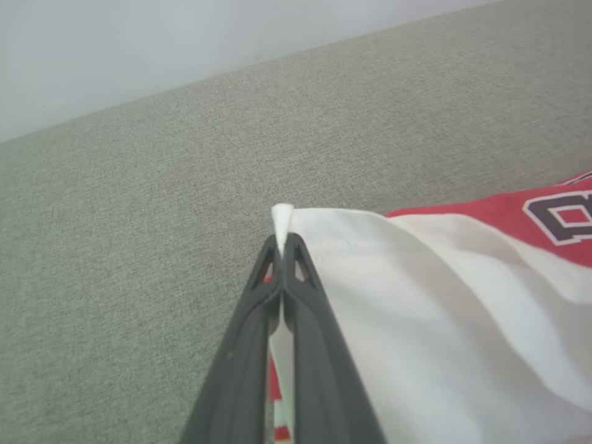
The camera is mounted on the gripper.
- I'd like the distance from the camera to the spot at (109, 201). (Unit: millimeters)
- About 183 mm.
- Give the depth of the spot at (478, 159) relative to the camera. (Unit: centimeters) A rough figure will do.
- Roughly 19 cm from the viewpoint.
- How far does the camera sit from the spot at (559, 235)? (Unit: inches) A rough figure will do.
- About 6 in from the camera.
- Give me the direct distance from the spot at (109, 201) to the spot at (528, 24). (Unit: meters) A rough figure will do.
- Looks like 0.42 m.
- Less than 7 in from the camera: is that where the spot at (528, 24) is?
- No
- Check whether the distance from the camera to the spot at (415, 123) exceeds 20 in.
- No
